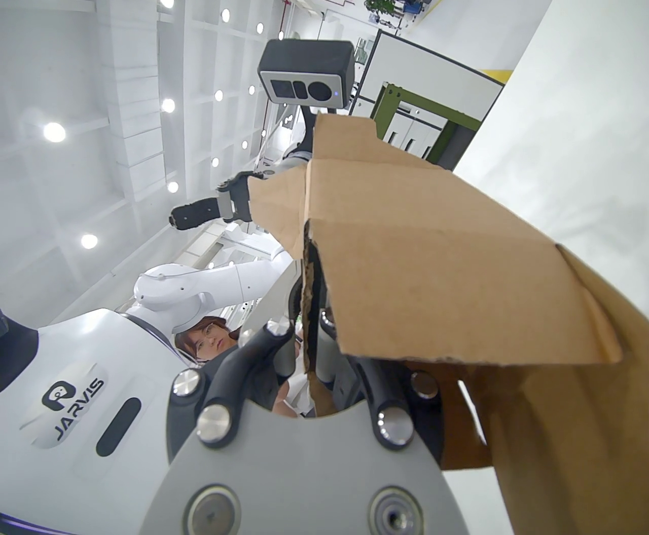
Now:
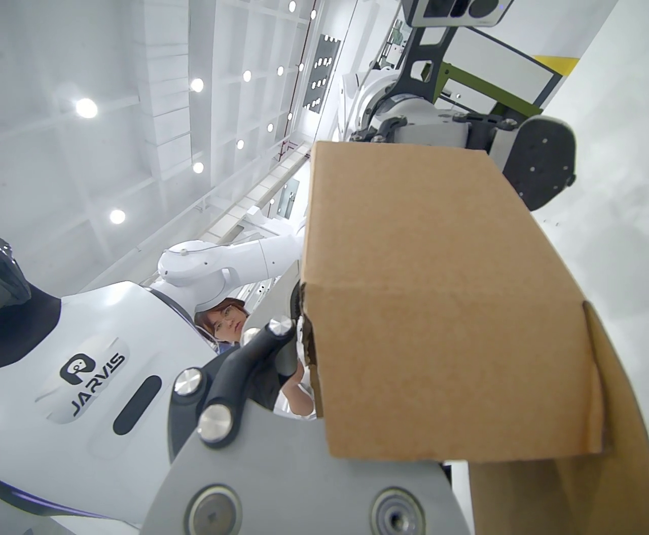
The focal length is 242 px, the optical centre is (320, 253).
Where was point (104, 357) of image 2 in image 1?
[84, 383]
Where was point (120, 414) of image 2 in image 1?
[103, 436]
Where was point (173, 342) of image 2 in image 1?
[150, 364]
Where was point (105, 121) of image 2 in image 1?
[74, 144]
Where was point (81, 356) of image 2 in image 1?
[62, 383]
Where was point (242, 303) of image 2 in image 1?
[224, 321]
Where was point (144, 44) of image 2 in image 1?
[112, 67]
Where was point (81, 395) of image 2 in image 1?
[63, 420]
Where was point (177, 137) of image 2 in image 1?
[149, 157]
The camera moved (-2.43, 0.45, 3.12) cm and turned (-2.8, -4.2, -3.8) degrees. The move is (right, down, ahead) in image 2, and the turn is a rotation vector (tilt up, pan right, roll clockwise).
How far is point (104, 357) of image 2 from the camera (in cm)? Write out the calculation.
In image 1: (84, 383)
Lens distortion: too large to triangulate
Depth ≈ 26.1 cm
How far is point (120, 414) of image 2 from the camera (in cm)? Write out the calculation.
In image 1: (103, 436)
Lens distortion: too large to triangulate
Depth ≈ 25.0 cm
